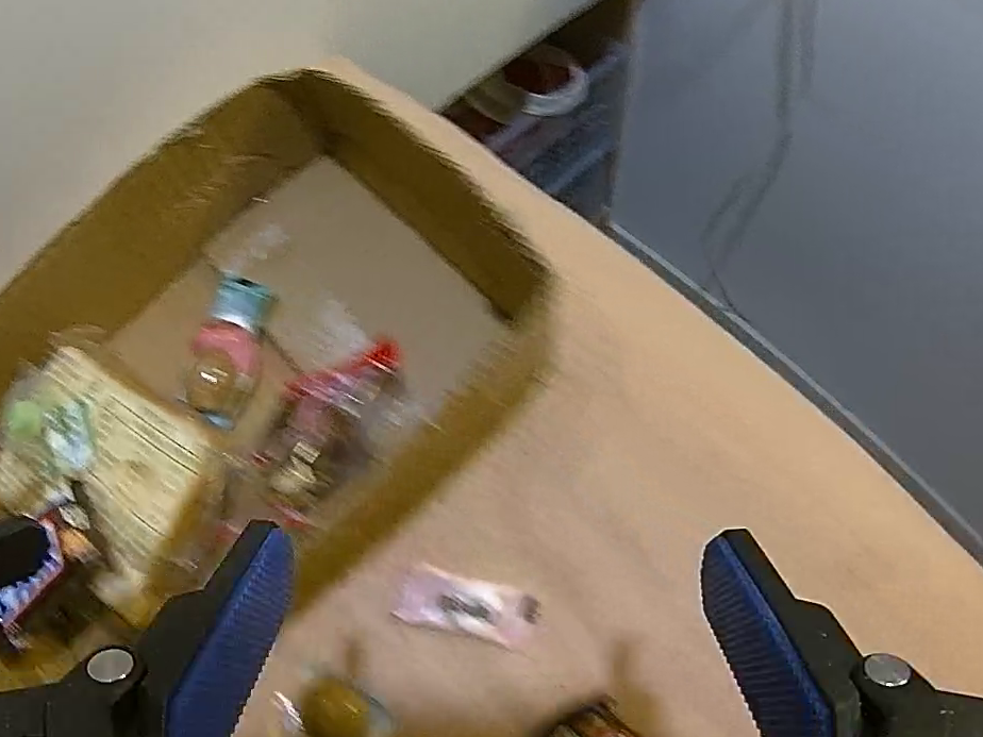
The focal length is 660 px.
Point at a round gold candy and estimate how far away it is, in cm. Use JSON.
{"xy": [335, 714], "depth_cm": 20.2}
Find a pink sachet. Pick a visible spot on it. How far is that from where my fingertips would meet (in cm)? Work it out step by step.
Where the fingertips would meet: pixel (496, 545), depth ≈ 12.9 cm
Pink sachet: pixel (468, 607), depth ≈ 22.1 cm
Forward = object depth − fingertip depth = 22.1 − 12.9 = 9.2 cm
Right of the fingertips ≈ -0.9 cm
Down from the fingertips ≈ 5.0 cm
Distance = √(forward² + right² + down²) = √(9.2² + (-0.9)² + 5.0²) = 10.5 cm
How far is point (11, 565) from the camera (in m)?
0.128
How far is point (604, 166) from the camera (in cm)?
85.1
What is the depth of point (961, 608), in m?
0.203
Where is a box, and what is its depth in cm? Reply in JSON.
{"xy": [426, 150], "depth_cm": 22.7}
